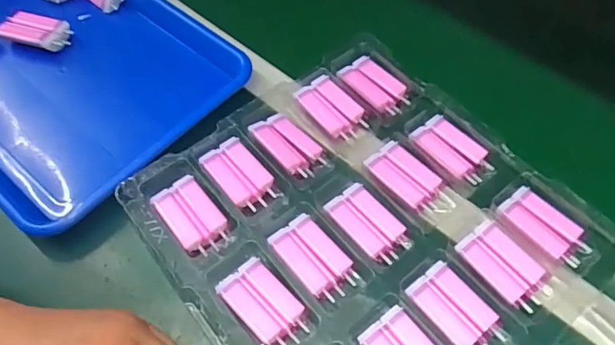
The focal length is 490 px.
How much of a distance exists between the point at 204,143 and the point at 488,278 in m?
0.259

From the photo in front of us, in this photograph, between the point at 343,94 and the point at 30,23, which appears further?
the point at 30,23

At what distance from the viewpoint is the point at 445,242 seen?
1.256 feet

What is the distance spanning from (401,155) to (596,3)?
146.2cm

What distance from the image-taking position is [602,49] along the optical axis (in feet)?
5.467

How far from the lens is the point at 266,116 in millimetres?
453

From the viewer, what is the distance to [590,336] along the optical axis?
35.9 centimetres

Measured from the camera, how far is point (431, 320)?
1.161 ft

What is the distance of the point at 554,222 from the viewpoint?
0.399 m

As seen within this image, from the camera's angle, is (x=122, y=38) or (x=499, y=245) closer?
(x=499, y=245)

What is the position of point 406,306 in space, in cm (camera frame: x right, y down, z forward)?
(7.2, 9.8, 35.6)

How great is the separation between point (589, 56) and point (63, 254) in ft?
6.038

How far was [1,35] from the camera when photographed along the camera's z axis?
520mm

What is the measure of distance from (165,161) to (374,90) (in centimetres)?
20.5

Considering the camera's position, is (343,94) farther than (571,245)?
Yes

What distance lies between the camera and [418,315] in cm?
35.6

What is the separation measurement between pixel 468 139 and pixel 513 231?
0.093 m

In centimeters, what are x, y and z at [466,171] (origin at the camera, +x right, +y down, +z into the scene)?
(13.7, -0.1, 42.1)

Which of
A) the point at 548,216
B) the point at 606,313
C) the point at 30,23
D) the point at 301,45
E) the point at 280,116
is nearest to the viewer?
the point at 606,313

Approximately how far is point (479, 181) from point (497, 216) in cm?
4.2

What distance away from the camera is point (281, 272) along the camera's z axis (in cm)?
37.8

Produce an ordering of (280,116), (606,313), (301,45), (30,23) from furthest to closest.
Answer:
(301,45) → (30,23) → (280,116) → (606,313)

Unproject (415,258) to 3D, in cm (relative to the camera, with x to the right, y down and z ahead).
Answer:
(8.4, 6.7, 37.8)
